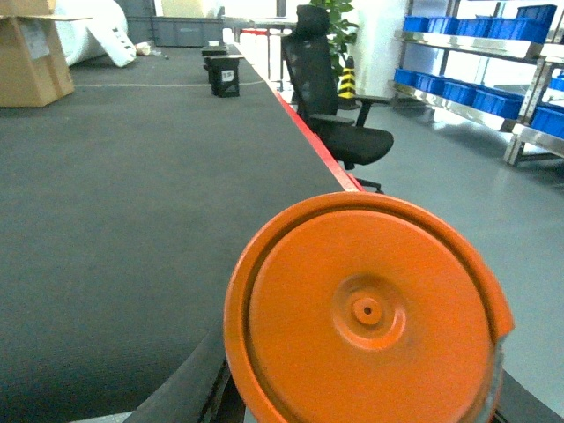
depth of the spot at (153, 349)
(Unit: centimetres) 35.8
Depth estimate for the round orange cap near (366, 308), please. (Unit: centimetres) 6.6
If I'm looking through this camera, how far away is the spot at (307, 264) (centimetres)? 6.6
Where along the depth axis is the spot at (399, 392), counting from the camera (centimetres)? 6.3
How far are the spot at (36, 101) and the spot at (240, 196) from each other (centimetres)? 89.8
Work out which of the spot at (36, 101) and the spot at (240, 196) is closer to the camera. spot at (240, 196)
does the spot at (74, 216) sit closer to the lens than the spot at (418, 265) does
(Y/N) N
